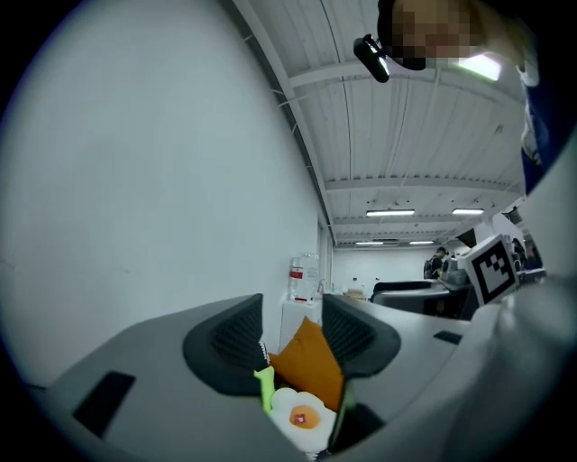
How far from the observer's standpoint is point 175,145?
0.353 meters

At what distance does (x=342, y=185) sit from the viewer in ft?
8.229

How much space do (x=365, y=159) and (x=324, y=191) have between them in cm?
97.8

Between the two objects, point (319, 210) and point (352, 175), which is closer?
point (352, 175)

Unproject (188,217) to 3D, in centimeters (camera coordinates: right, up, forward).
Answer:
(-37.3, 4.9, 43.2)

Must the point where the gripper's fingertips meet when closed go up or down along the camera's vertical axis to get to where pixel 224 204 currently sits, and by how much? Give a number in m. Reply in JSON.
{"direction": "up", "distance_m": 0.175}

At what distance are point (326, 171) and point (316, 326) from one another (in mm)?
2408

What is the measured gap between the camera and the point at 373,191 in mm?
2695

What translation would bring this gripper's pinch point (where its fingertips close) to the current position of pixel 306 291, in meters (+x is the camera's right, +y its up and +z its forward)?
(0.135, -0.497, 1.056)

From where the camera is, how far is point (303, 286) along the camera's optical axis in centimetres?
117.4

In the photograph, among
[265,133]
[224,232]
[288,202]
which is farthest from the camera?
[288,202]

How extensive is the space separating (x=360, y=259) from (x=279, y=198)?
513.8cm

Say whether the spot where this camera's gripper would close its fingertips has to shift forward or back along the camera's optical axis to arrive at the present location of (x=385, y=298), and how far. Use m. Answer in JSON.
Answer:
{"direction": "forward", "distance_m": 0.034}

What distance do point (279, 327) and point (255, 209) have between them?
99.9cm

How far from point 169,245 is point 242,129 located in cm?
74.3

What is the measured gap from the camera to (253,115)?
77.5 cm

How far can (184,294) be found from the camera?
0.389 meters

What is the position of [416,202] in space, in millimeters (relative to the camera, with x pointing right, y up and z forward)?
(3253, 720, 2741)

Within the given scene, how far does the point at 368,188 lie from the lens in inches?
91.83

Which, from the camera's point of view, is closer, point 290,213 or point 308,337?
point 308,337

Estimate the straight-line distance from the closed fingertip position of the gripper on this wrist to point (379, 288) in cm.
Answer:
17.1

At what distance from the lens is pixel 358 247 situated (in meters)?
5.294

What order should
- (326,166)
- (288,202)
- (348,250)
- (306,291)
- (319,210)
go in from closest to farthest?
(306,291)
(288,202)
(326,166)
(319,210)
(348,250)

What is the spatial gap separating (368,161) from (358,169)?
24.6cm

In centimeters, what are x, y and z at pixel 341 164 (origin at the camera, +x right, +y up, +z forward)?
(88.4, 114.3, 214.9)

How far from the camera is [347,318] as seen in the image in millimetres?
65

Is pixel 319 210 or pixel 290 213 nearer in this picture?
pixel 290 213
